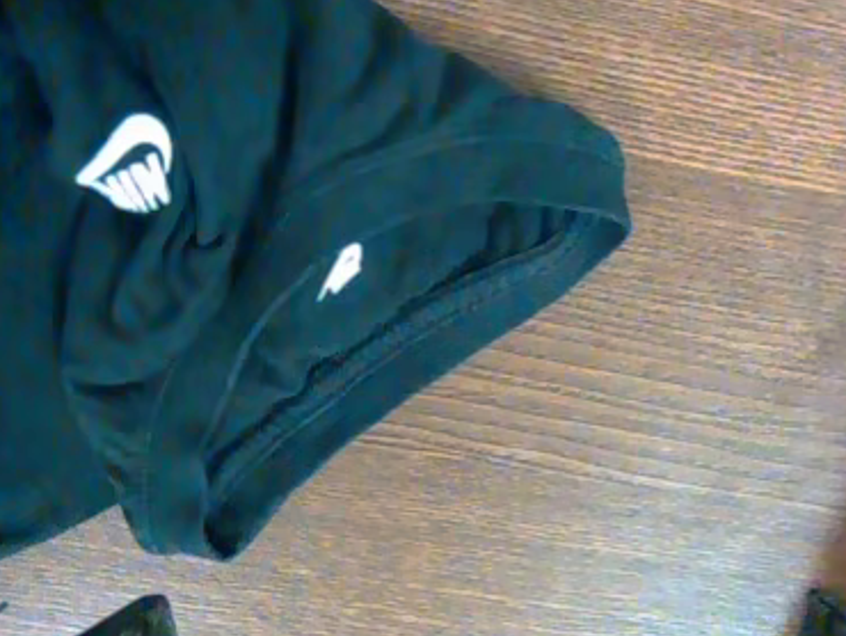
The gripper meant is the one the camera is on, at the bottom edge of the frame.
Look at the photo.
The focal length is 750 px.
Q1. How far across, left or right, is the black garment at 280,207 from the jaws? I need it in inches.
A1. 2.3 inches left.

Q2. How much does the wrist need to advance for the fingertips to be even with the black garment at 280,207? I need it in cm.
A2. Around 13.0 centimeters.

